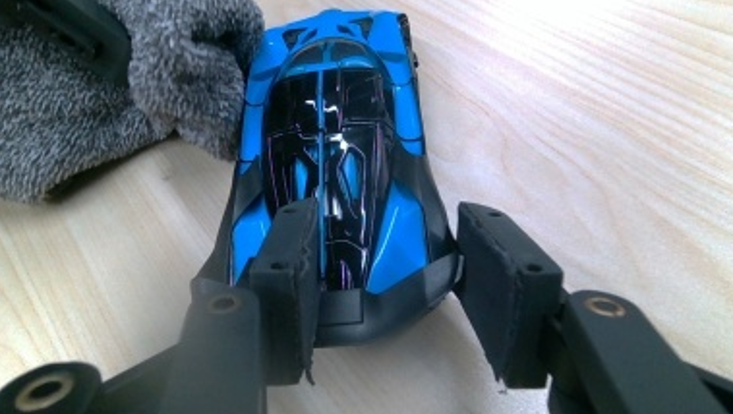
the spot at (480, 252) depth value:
9cm.
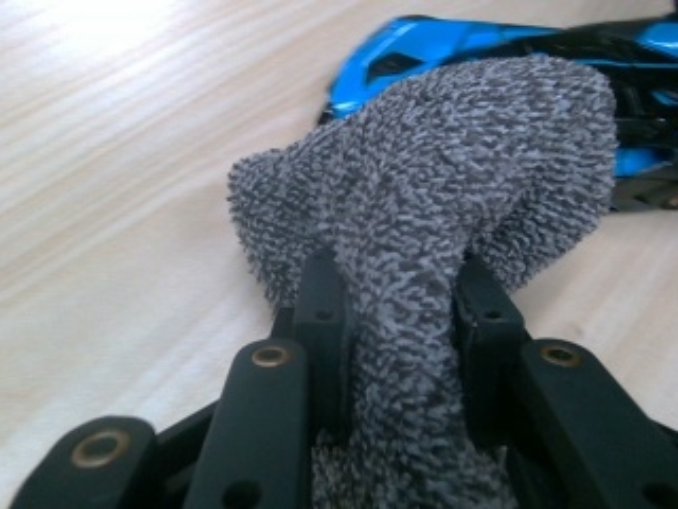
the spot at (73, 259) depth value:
13cm.
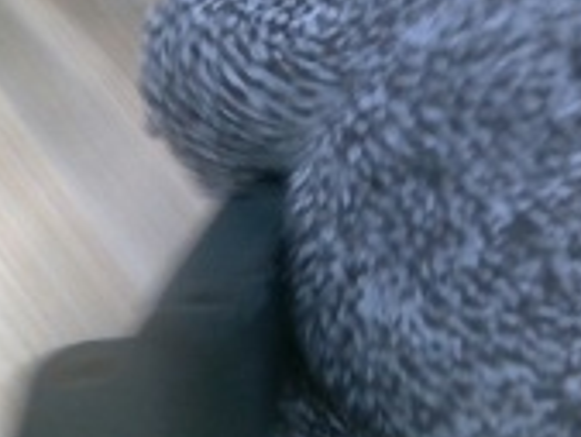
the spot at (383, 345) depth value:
8cm.
